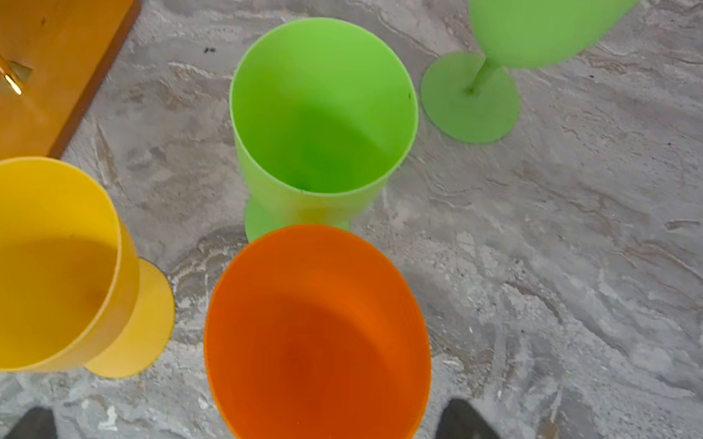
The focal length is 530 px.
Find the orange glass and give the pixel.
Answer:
(315, 357)

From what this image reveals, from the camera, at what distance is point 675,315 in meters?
0.411

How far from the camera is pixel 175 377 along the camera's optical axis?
348 mm

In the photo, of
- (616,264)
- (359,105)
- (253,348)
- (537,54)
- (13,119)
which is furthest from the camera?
(616,264)

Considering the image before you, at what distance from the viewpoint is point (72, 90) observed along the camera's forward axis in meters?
0.372

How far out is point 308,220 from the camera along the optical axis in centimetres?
25.9

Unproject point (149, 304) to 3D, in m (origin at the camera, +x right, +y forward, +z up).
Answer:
(-0.140, 0.354, -0.054)

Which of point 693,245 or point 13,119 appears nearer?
point 13,119

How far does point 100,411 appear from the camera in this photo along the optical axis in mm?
335

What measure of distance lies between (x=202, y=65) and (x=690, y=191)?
374 millimetres

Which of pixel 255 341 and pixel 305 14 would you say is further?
pixel 305 14

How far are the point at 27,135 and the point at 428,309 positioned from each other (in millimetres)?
314

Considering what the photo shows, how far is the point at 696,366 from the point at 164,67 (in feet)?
1.370

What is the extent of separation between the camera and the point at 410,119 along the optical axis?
24.1 cm

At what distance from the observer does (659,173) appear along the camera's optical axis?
1.443 feet

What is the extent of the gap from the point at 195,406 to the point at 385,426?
18.2cm

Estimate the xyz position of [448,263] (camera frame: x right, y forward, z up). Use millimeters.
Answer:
(62, 398, -25)

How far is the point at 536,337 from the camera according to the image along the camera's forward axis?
39.3cm
